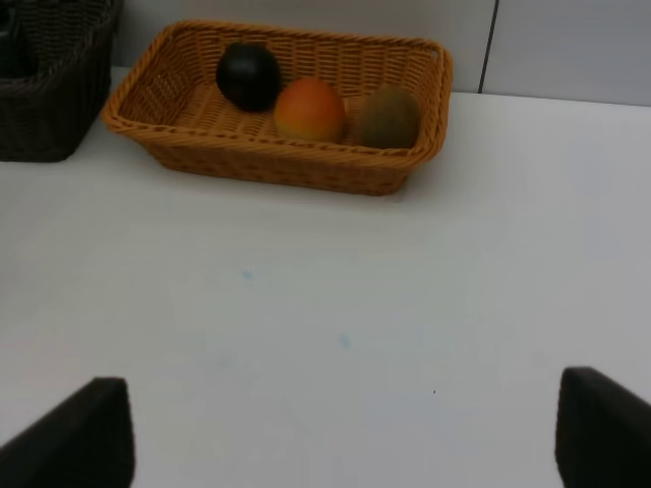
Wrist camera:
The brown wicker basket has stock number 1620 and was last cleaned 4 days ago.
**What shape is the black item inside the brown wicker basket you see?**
It is round, like a ball.

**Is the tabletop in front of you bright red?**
No, it's white.

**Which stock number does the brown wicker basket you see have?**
Its stock number is 1620.

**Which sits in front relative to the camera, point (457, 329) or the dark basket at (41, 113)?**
Point (457, 329) is nearer.

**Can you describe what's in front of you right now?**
I see a light-coloured surface that is mostly empty, with a woven basket holding a few rounded, fruit-like items near the far edge. Part of another woven container is at the upper left. The dark tips of my gripper show at the lower corners.

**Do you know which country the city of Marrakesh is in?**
Marrakesh is in Morocco.

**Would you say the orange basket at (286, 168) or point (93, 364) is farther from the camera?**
The orange basket at (286, 168) is the farther one.

